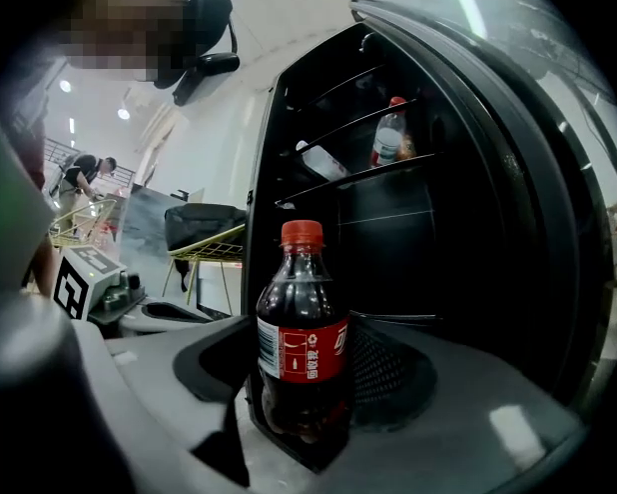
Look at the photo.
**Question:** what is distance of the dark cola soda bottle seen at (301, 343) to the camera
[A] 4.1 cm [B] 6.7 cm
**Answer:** [B]

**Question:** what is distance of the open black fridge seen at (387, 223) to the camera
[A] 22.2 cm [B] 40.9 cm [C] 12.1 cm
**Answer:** [B]

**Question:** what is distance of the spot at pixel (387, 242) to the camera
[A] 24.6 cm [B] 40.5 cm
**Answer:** [B]

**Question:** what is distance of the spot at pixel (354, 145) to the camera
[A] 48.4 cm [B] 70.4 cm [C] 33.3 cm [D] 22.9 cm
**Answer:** [A]

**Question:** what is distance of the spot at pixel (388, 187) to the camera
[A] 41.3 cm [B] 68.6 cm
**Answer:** [A]

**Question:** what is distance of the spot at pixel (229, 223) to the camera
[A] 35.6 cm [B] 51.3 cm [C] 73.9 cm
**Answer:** [B]

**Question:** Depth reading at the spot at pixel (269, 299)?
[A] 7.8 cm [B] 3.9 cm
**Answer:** [A]

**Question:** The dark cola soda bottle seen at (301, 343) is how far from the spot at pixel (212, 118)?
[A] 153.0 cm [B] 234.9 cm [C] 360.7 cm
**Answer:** [B]

